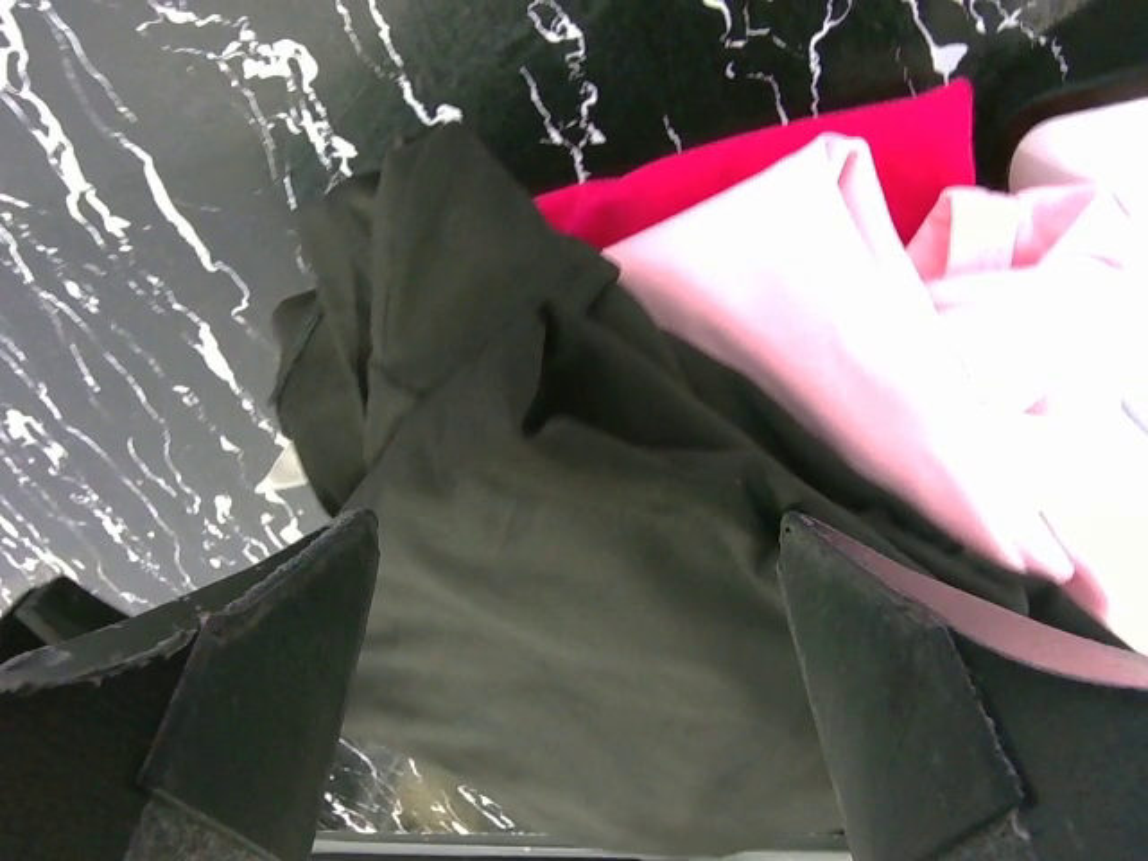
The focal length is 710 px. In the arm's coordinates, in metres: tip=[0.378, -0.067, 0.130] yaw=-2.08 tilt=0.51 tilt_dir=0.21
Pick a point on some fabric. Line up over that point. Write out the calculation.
Fabric: pixel (965, 363)
Going straight down, the gripper lands at: (580, 517)
Gap right in the image ≈ 0.074 m
Gap up in the image ≈ 0.029 m
Image right, in the arm's axes = (cos(yaw), sin(yaw)) = (cos(-2.08), sin(-2.08)) = (-0.487, -0.873)
Image up, in the arm's axes = (-sin(yaw), cos(yaw)) = (0.873, -0.487)
Move = gap right * image right + gap up * image up = 0.074 * (-0.487, -0.873) + 0.029 * (0.873, -0.487) = (-0.011, -0.079) m
Goal = tip + move = (0.378, -0.067) + (-0.011, -0.079) = (0.367, -0.146) m
Distance to move = sqrt((-0.011)^2 + (-0.079)^2) = 0.080 m
Already lined up (within 0.02 m)? 0.080 >= 0.02, so no
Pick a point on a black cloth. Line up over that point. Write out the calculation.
Black cloth: pixel (580, 485)
Going straight down, the gripper lands at: (580, 517)
Gap right in the image ≈ 0.000 m
Gap up in the image ≈ 0.009 m
Image right, in the arm's axes = (cos(yaw), sin(yaw)) = (cos(-2.08), sin(-2.08)) = (-0.487, -0.873)
Image up, in the arm's axes = (-sin(yaw), cos(yaw)) = (0.873, -0.487)
Move = gap right * image right + gap up * image up = 0.000 * (-0.487, -0.873) + 0.009 * (0.873, -0.487) = (0.008, -0.004) m
Goal = tip + move = (0.378, -0.067) + (0.008, -0.004) = (0.386, -0.071) m
Distance to move = sqrt(0.008^2 + (-0.004)^2) = 0.009 m
Already lined up (within 0.02 m)? 0.009 < 0.02, so yes
